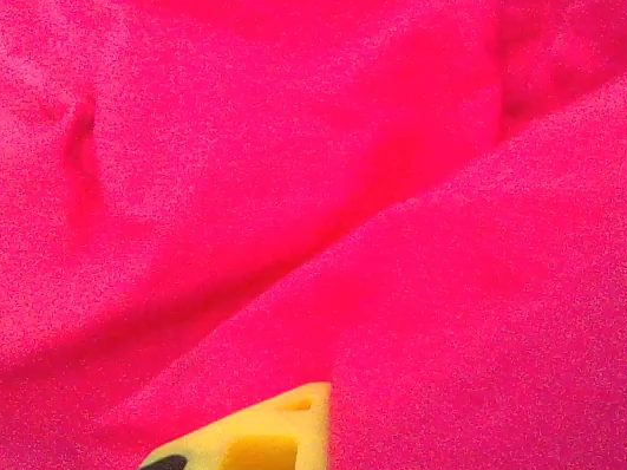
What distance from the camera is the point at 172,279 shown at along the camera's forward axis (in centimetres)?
16.3

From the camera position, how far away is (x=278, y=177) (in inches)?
6.95

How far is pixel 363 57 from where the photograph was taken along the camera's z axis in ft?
0.61

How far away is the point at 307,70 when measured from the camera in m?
0.19

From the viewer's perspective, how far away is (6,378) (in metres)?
0.16

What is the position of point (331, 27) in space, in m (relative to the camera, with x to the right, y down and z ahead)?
(0.008, -0.089, 0.198)

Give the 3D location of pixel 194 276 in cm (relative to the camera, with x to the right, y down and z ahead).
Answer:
(-4.2, 1.5, 16.4)

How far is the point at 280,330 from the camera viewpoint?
15.0 cm

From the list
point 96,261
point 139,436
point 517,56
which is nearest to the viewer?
point 139,436

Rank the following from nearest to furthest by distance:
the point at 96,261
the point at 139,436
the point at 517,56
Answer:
the point at 139,436, the point at 96,261, the point at 517,56

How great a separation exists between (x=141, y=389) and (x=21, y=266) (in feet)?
0.21

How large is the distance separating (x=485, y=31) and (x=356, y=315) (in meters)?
0.13

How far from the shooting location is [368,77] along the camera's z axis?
0.612 ft

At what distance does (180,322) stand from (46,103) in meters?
0.11

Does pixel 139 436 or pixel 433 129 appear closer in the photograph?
pixel 139 436

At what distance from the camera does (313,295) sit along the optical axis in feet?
0.50

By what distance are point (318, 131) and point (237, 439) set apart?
0.13 metres

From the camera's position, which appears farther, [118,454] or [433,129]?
[433,129]

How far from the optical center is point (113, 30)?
0.20m

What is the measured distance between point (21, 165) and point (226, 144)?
0.08 meters

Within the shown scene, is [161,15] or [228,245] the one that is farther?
[161,15]

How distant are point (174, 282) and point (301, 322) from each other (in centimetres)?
4.8

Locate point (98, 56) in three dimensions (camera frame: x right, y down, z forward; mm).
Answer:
(-91, -76, 197)
